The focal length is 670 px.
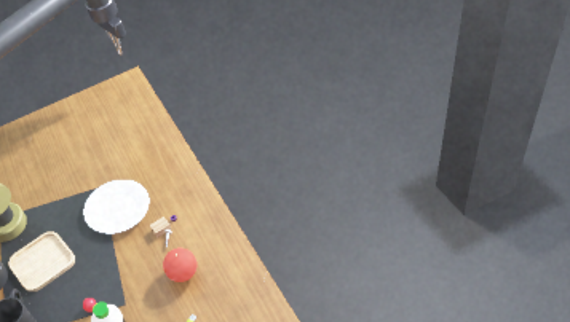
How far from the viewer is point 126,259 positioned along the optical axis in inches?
56.65

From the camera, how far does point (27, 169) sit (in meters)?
1.64

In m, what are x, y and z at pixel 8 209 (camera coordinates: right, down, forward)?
(-0.639, 0.112, 1.477)

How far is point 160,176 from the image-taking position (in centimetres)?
159.2

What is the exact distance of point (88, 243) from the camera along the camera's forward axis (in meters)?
1.47

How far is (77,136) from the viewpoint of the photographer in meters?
1.71

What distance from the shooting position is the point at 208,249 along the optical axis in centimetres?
144.1

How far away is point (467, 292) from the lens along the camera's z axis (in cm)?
231.9

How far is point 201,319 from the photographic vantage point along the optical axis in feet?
4.36

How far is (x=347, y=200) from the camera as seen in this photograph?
2.61 m
